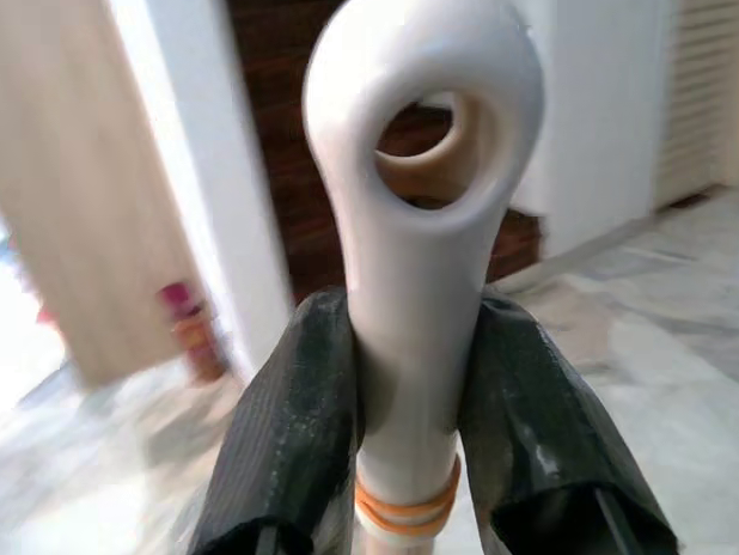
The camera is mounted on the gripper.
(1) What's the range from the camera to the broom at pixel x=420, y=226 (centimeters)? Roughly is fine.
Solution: 6 centimeters
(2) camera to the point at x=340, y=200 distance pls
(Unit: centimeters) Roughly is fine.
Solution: 7 centimeters
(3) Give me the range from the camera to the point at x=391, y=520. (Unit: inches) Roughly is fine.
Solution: 4 inches
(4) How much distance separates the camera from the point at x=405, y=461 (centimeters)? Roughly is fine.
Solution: 9 centimeters
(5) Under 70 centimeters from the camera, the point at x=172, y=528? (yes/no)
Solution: No
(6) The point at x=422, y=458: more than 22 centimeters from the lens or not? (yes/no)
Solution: No
